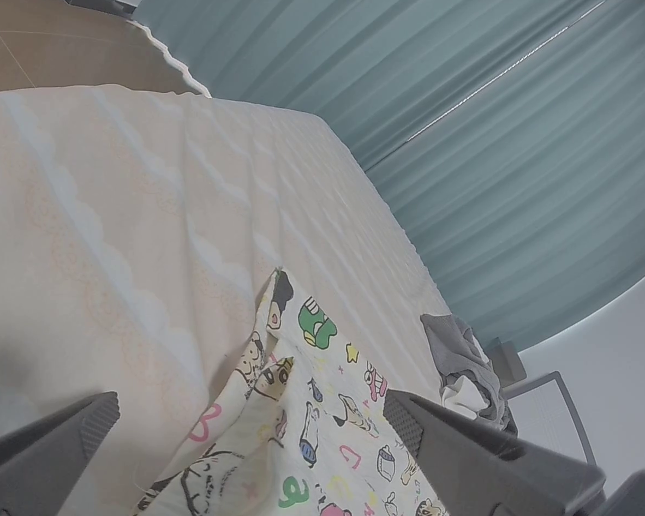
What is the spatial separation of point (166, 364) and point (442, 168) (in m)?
1.555

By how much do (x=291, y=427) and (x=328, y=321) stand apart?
147 millimetres

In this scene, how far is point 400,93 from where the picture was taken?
1300 mm

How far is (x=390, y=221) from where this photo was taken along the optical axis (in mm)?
1136

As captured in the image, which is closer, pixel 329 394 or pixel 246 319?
pixel 246 319

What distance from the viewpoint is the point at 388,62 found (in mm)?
1245

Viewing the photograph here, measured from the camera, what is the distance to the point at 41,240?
0.294 ft

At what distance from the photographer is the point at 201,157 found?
9.71 inches

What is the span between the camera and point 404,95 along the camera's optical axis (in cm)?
130.2

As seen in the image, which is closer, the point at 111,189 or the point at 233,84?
the point at 111,189

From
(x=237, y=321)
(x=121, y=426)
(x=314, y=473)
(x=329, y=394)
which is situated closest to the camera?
(x=121, y=426)

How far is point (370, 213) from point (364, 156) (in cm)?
76.1

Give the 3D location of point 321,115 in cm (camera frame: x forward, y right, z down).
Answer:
(141.3, 1.7, -74.4)

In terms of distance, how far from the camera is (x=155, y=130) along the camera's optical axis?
0.675 ft

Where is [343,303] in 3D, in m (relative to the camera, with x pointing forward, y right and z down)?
(0.342, 0.026, 0.054)

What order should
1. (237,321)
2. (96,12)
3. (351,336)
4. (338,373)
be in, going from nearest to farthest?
(237,321), (338,373), (351,336), (96,12)

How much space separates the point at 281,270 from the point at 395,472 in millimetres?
223

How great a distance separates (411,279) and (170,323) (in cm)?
76.7

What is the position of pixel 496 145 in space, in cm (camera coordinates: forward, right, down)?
(131.4, 90.0, -54.8)

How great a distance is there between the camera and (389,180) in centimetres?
148.8

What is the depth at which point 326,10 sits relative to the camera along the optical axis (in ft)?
3.830

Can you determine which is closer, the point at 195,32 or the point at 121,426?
the point at 121,426

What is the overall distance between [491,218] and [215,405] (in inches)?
67.05
